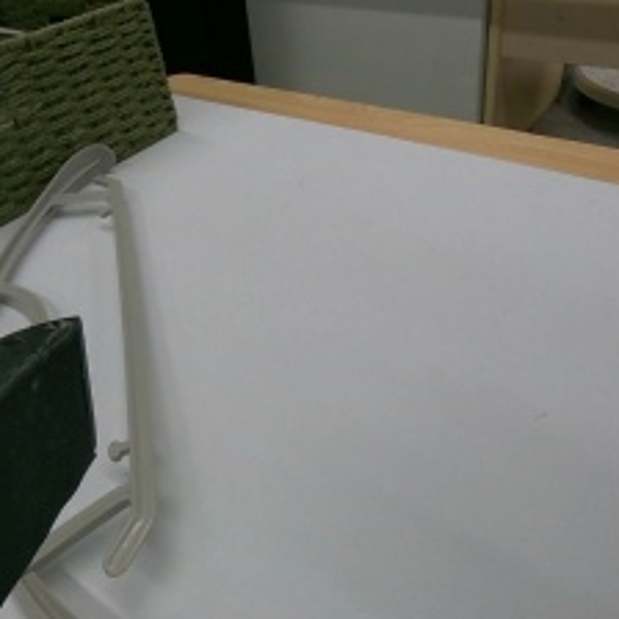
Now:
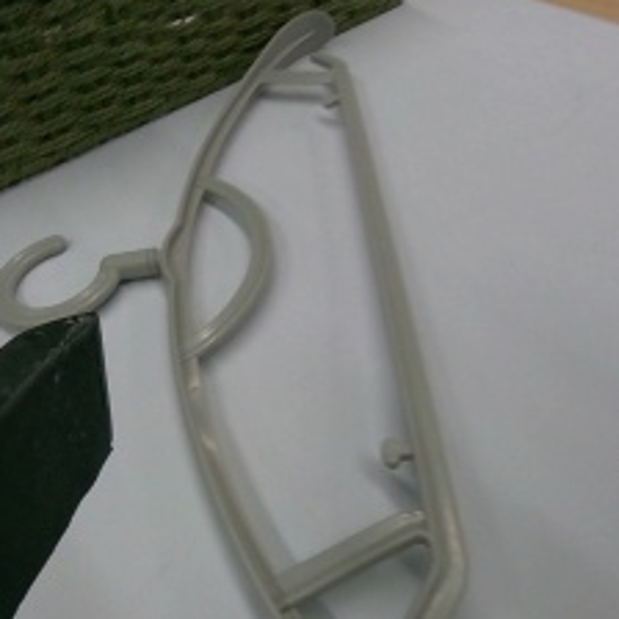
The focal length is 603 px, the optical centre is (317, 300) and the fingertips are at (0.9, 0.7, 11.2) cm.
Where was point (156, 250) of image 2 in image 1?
out of view
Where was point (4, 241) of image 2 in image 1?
out of view
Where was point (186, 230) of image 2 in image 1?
out of view
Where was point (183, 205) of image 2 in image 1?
out of view
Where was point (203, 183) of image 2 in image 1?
out of view
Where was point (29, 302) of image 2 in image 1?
out of view
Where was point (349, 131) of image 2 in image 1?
[118, 233]
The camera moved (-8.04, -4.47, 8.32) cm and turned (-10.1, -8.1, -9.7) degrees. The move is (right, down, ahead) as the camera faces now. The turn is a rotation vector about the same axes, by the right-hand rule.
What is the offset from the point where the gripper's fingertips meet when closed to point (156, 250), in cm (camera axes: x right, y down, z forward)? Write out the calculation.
Match in image 1: out of view, so can't triangulate
Estimated depth ≈ 28.2 cm
Right of the camera = (x - centre x) * depth / focal length = (156 - 317) * 28.2 / 603 = -7.5 cm
Down from the camera = (y - centre y) * depth / focal length = (250 - 300) * 28.2 / 603 = -2.3 cm
From the fingertips = (right, down, depth) - fingertips = (-7.5, -2.3, 28.2) - (0.9, 0.7, 11.2) = (-8.4, -3.0, 17.0) cm
Between the fingers? no
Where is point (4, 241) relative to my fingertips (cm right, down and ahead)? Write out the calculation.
Match in image 1: out of view, so can't triangulate
Estimated depth ≈ 30.6 cm
Right of the camera = (x - centre x) * depth / focal length = (4 - 317) * 30.6 / 603 = -15.9 cm
Down from the camera = (y - centre y) * depth / focal length = (241 - 300) * 30.6 / 603 = -3.0 cm
From the fingertips = (right, down, depth) - fingertips = (-15.9, -3.0, 30.6) - (0.9, 0.7, 11.2) = (-16.8, -3.7, 19.4) cm
Between the fingers? no
